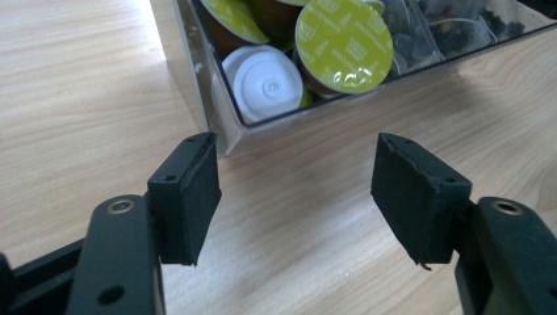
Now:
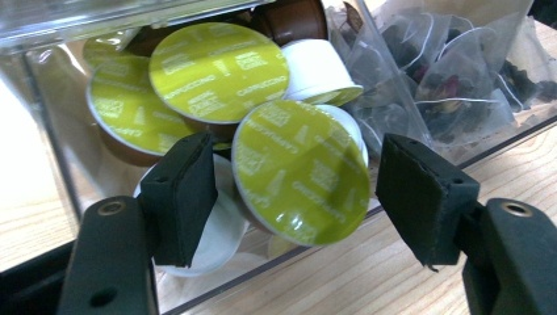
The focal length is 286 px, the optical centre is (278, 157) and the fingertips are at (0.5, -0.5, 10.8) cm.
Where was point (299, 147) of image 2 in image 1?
[342, 28]
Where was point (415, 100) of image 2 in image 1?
[426, 22]
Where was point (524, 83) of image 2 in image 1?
[498, 23]
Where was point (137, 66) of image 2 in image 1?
out of view
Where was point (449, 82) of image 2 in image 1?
[445, 10]
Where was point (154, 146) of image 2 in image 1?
[240, 31]
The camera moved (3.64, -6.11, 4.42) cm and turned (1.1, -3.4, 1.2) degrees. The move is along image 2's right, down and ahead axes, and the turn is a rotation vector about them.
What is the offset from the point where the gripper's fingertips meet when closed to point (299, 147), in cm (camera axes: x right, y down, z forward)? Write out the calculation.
Same point in image 1: (342, 28)
Lens distortion: small
With the camera's turn undone = (342, 28) rotated by (-1.1, 3.4, -1.2) degrees = (357, 31)
Parallax in y = 31 - 147 = -116 px
Pixels from centre = 31 - 157 = -126 px
Depth = (focal length * move down - pixels from centre * move ahead) / parallax = (286 * (-6.11) - (-126) * 4.42) / (-116) = (-1747.46 - (-556.92)) / (-116) = -1190.54 / (-116) = 10.3 cm
Right of the camera = (x - centre x) * depth / focal length = (299 - 278) * 10.3 / 286 = 0.8 cm
Down from the camera = (y - centre y) * depth / focal length = (147 - 157) * 10.3 / 286 = -0.4 cm
Offset = (right, down, depth) - fingertips = (0.8, -0.4, 10.3) - (0.5, -0.5, 10.8) = (0.3, 0.1, -0.5) cm
Between the fingers? yes
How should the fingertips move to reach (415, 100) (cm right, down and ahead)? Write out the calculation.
Same point in image 1: (426, 22)
Lens distortion: small
With the camera's turn undone = (426, 22) rotated by (-1.1, 3.4, -1.2) degrees = (444, 21)
Parallax in y = 21 - 100 = -79 px
Pixels from centre = 21 - 157 = -136 px
Depth = (focal length * move down - pixels from centre * move ahead) / parallax = (286 * (-6.11) - (-136) * 4.42) / (-79) = (-1747.46 - (-601.12)) / (-79) = -1146.34 / (-79) = 14.5 cm
Right of the camera = (x - centre x) * depth / focal length = (415 - 278) * 14.5 / 286 = 6.9 cm
Down from the camera = (y - centre y) * depth / focal length = (100 - 157) * 14.5 / 286 = -2.9 cm
Offset = (right, down, depth) - fingertips = (6.9, -2.9, 14.5) - (0.5, -0.5, 10.8) = (6.4, -2.4, 3.7) cm
Between the fingers? no
